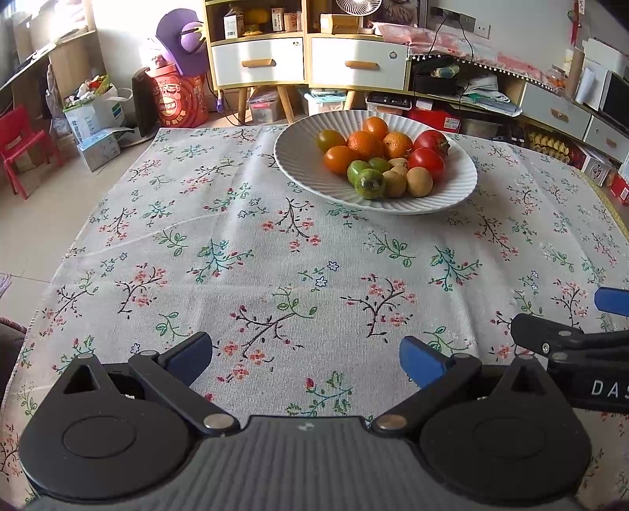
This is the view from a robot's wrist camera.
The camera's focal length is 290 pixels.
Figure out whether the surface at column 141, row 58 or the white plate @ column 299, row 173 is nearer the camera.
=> The white plate @ column 299, row 173
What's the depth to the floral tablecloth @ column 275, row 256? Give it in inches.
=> Around 9.4 in
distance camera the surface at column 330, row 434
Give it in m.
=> Around 0.056 m
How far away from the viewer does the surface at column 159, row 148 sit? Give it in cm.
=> Around 38.3 cm
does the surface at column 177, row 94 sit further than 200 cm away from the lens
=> Nope
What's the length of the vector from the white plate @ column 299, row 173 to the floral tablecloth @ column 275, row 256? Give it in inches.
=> Around 3.1 in
